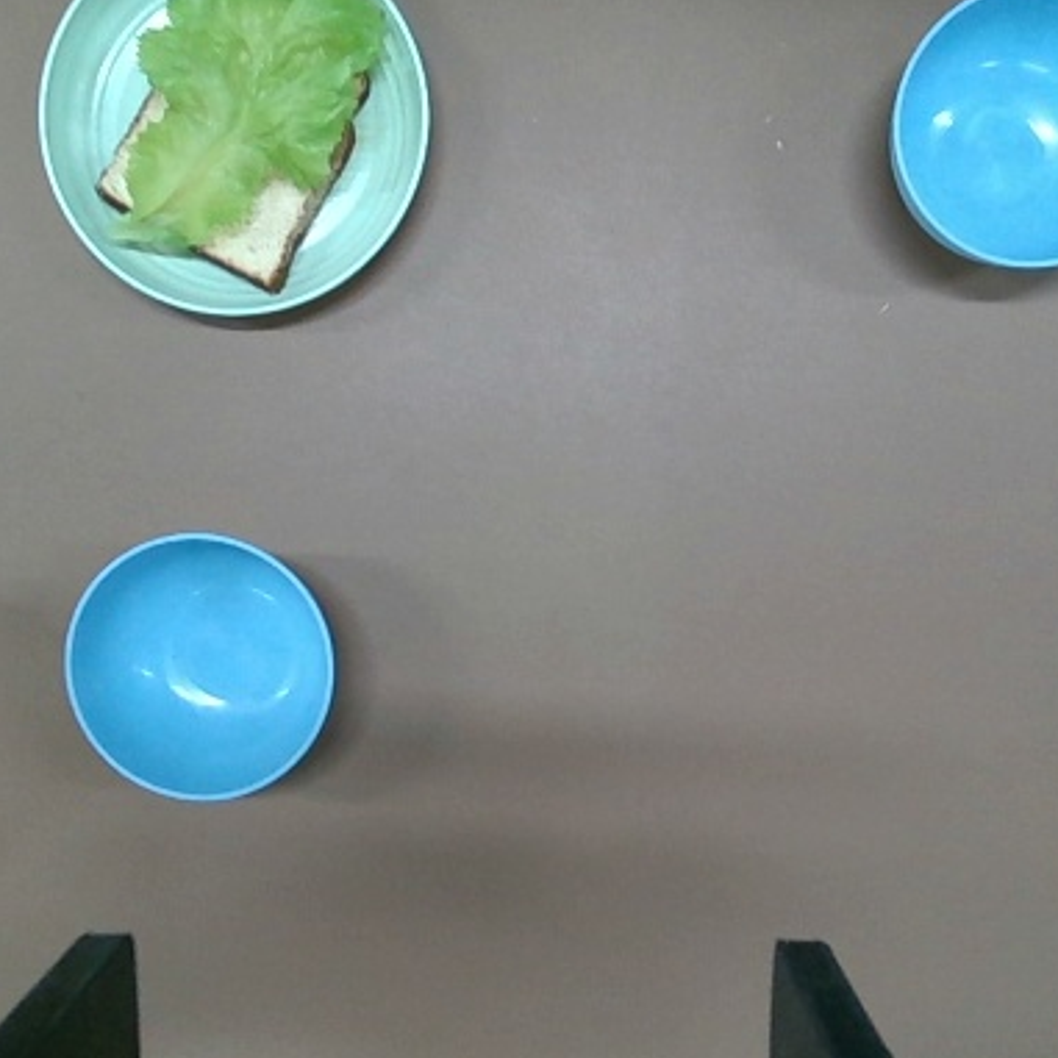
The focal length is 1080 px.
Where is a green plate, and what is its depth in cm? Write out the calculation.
Location: (90, 98)
Edges: (40, 116), (429, 116)
Apparent size = 429 − 40 = 389 px
True size ≈ 20.0 cm
Distance from the camera = focal length × true size / apparent size = 1080 × 20.0 / 389 = 55.5 cm
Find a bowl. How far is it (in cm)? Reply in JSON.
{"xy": [1034, 126], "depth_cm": 54.9}
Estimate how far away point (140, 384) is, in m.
0.579
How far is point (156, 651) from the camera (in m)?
0.574
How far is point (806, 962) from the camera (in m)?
0.139
